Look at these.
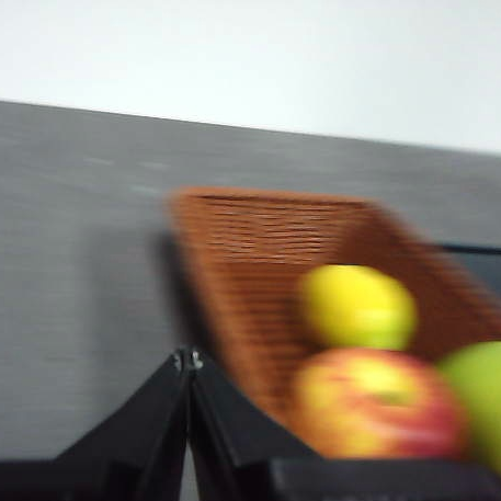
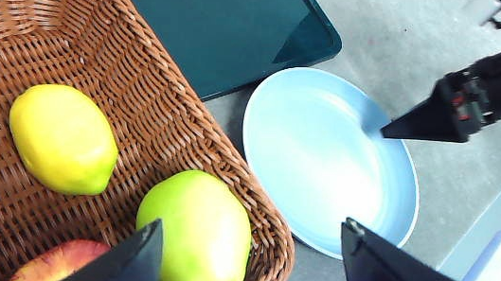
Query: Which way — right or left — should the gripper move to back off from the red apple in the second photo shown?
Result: right
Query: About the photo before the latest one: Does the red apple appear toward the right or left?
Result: right
